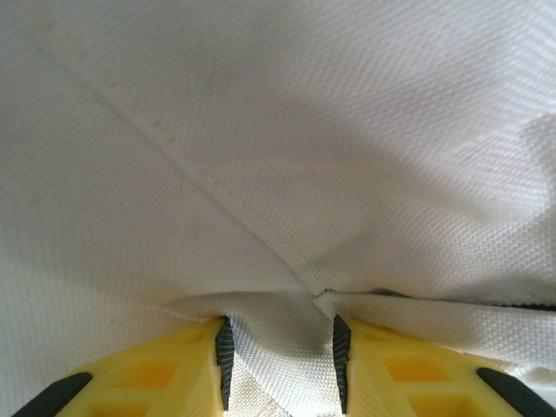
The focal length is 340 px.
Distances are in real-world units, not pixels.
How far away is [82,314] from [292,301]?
0.054 meters

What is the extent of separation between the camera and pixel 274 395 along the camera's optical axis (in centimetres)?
9.9

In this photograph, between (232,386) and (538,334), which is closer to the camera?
(538,334)

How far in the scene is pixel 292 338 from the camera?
9.3 centimetres

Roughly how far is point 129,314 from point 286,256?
0.043 m

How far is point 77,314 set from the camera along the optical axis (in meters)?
0.086

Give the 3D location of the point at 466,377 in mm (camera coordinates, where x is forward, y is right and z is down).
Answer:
(61, 34, 31)

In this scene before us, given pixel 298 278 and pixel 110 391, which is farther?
pixel 298 278

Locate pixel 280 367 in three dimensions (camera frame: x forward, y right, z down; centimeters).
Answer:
(9.6, 0.0, 4.5)

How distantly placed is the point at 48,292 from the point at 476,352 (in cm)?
10.3

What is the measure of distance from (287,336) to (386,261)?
1.36 inches

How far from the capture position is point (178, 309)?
0.298ft

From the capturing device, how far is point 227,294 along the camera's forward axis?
89 mm

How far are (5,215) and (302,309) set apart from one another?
0.244 feet

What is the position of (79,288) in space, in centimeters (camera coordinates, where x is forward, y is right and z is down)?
(8.5, -5.0, 2.1)

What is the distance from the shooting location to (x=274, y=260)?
87 mm

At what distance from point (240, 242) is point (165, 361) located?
0.031 m

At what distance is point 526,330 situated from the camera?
2.90 inches

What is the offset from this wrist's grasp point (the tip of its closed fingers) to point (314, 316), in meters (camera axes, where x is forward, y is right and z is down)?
(0.000, 0.008, -0.005)

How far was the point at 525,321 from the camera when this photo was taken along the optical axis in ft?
0.241

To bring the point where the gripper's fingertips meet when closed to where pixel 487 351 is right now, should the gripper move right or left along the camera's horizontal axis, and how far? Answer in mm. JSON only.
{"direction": "right", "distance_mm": 45}

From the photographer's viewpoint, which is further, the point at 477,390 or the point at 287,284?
the point at 287,284

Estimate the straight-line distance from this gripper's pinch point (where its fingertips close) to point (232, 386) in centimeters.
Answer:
2.3

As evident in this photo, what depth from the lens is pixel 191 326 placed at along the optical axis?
0.298ft
